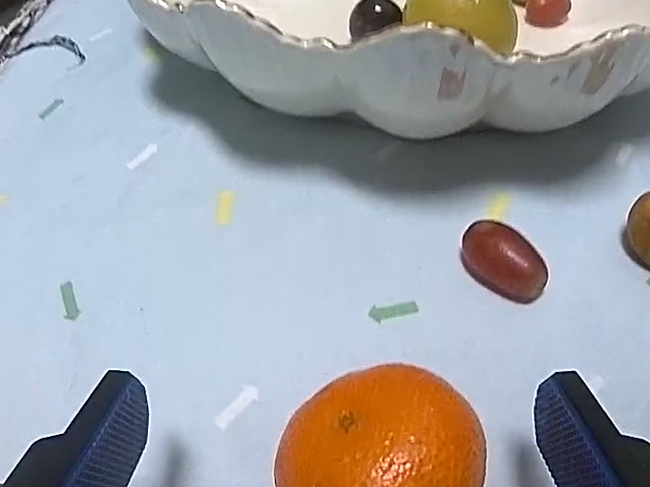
Q1. Is the yellow fruit near 458,6 more or less of a hazard to an arm working on the right side of the view than to one on the left?
A1. more

Q2. In a vertically flipped version of this photo, is the yellow fruit near 458,6 on the right or left?
A2. right

Q3. If the centre marker had to be moved to sit on the red grape near 505,260, should the marker go left or right?
A3. right

